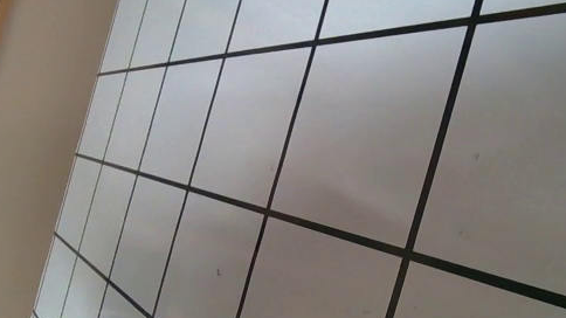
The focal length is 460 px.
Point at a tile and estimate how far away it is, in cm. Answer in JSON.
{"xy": [374, 96], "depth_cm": 22.1}
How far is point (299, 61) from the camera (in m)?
0.270
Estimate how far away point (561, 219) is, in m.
0.150
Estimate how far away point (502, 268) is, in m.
0.162
